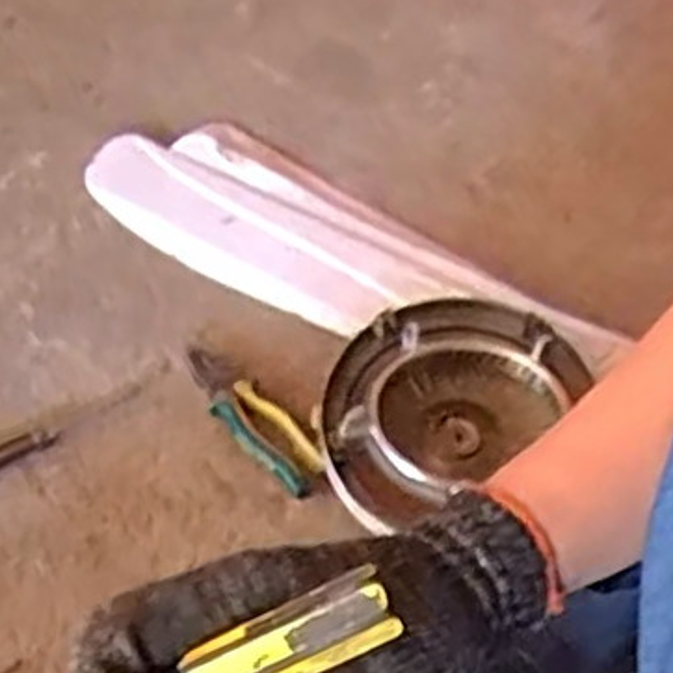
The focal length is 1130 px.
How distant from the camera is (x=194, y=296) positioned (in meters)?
1.072

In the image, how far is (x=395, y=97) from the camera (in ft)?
4.374

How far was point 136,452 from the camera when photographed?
951mm

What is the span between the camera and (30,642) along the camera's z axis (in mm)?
805

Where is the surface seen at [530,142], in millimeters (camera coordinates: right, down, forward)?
(212, -213, 1276)

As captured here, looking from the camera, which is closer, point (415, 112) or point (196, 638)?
point (196, 638)

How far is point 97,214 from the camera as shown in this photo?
1.152 m

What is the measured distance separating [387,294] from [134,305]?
23.9 cm

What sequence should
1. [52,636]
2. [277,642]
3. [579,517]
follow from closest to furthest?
[277,642]
[579,517]
[52,636]

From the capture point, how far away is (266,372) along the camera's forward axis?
993 mm

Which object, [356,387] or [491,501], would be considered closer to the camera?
[491,501]

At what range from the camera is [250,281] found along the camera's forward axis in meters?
1.084

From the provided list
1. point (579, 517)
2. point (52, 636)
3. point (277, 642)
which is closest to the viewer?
point (277, 642)

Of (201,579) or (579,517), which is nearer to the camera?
(201,579)

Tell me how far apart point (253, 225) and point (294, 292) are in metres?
0.094

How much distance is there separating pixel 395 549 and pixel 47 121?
1.020 meters

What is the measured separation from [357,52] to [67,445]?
2.238 ft

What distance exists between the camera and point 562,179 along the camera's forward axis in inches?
48.80

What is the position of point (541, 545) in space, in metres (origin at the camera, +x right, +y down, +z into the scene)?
(0.064, 0.066, 0.358)

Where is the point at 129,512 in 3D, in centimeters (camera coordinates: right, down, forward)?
(-16.9, 14.3, 90.6)

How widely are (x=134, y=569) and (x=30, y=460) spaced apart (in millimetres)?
136

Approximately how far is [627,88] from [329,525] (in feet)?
2.332

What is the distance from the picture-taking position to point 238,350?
101.9 cm
